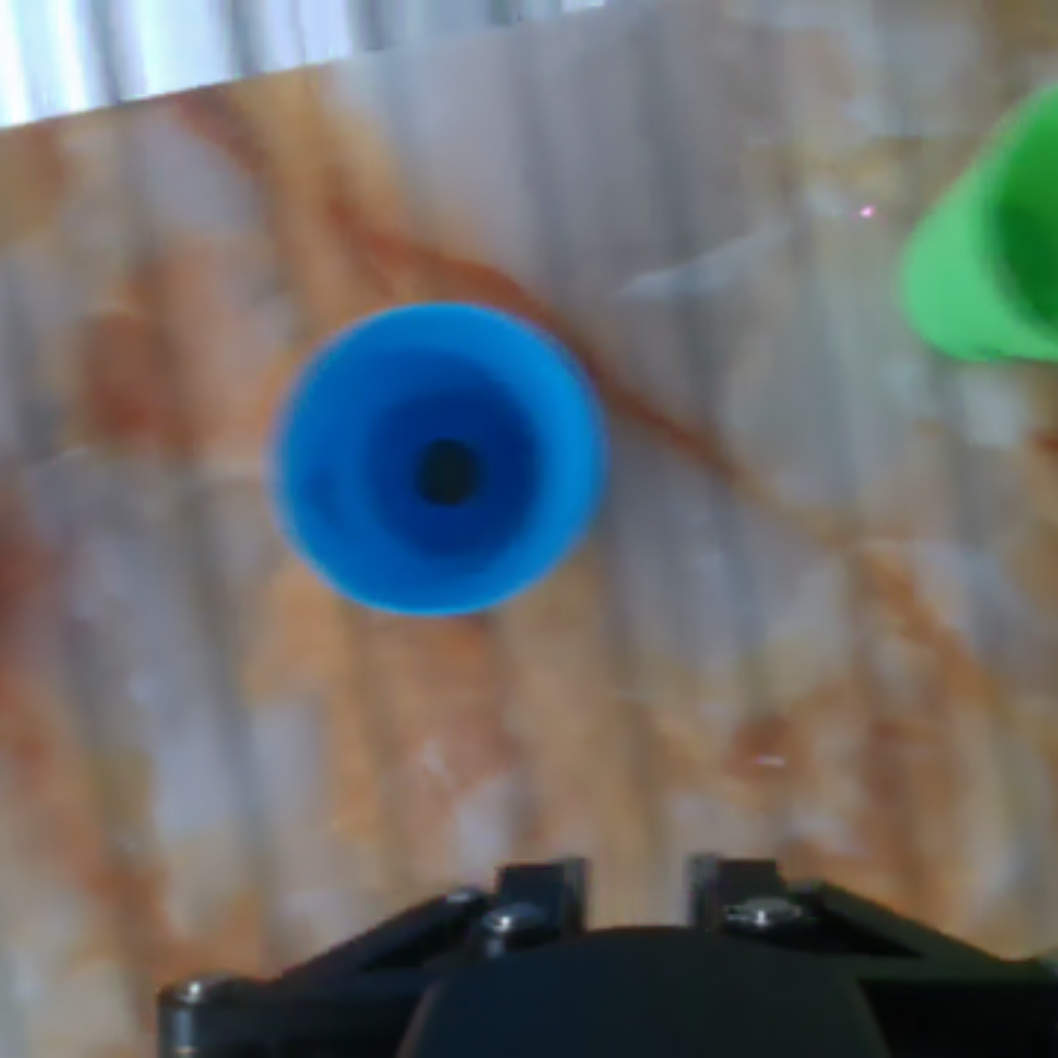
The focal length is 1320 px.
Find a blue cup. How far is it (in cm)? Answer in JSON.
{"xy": [439, 483], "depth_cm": 41.0}
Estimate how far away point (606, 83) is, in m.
0.417
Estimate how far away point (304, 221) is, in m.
0.404
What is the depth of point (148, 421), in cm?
39.8
